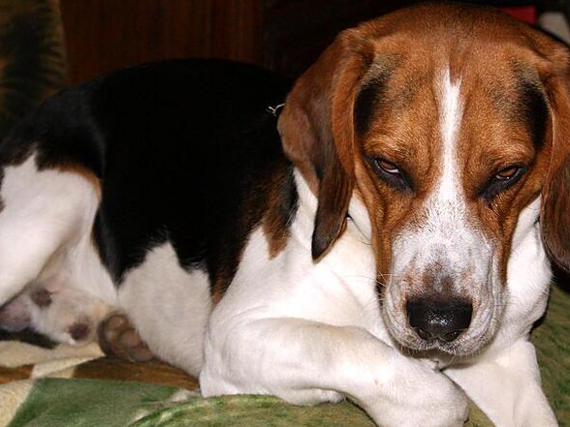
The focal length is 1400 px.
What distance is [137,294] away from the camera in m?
2.99

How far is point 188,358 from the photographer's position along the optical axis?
285cm

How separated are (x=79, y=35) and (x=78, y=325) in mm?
1447

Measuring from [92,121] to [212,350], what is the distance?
81 centimetres

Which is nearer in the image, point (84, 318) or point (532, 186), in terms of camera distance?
point (532, 186)

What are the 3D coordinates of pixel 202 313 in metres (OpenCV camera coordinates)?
(-0.17, 0.20, 2.82)

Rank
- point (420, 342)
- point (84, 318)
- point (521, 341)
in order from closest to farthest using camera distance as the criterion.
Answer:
point (420, 342) < point (521, 341) < point (84, 318)

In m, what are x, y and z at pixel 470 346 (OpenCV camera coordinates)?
(0.30, 0.21, 2.21)

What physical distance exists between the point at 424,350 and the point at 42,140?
1.15m

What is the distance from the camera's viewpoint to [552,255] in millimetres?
2385

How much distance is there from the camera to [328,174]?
233 cm

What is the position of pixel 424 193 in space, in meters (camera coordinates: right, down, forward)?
(0.22, -0.03, 2.22)

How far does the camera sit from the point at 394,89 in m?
2.26

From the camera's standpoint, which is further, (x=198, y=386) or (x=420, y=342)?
(x=198, y=386)

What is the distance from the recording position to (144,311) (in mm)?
2974

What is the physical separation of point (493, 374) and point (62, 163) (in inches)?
43.0

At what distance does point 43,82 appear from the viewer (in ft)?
11.1

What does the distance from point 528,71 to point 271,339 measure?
0.62 meters

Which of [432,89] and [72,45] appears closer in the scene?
[432,89]

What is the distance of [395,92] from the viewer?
7.40 feet

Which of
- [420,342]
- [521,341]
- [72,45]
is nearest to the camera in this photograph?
[420,342]

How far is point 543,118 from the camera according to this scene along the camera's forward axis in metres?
2.33

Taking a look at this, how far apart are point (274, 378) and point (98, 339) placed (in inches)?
35.0
